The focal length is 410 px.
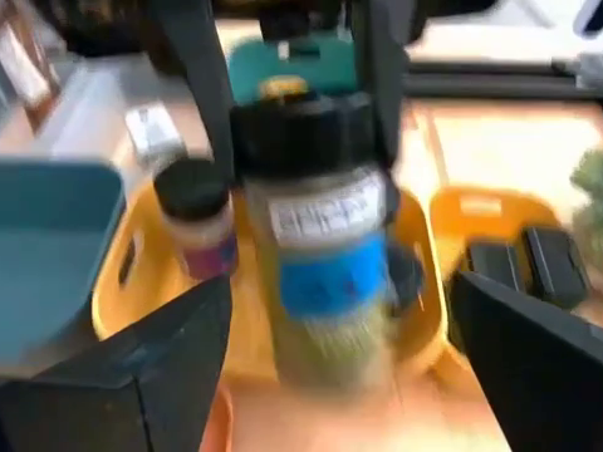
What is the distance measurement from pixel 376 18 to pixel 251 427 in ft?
0.843

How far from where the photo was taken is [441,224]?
0.356m

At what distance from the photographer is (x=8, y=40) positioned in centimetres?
36.3

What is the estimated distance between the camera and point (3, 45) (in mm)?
359

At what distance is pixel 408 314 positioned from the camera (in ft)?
0.902

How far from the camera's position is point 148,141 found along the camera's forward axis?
374mm

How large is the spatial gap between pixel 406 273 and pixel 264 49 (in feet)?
1.076

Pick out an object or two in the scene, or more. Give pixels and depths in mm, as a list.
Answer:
- small dark-capped jar (197, 219): 252 mm
- yellow tray (126, 269): 266 mm
- blue-labelled spice jar (319, 252): 132 mm

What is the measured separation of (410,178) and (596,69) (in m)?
0.320

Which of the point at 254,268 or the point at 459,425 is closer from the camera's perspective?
the point at 459,425

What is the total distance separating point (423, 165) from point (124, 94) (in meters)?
0.334

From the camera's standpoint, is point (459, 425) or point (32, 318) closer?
point (459, 425)

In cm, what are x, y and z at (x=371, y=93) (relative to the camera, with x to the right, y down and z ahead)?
(2.4, -4.5, 14.0)

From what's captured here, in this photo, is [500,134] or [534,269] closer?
[534,269]

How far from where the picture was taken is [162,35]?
14.2 cm

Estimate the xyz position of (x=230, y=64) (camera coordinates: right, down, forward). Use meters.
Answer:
(-0.075, -0.170, 0.433)

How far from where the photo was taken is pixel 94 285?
9.49 inches

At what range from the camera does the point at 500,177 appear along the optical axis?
0.429 meters
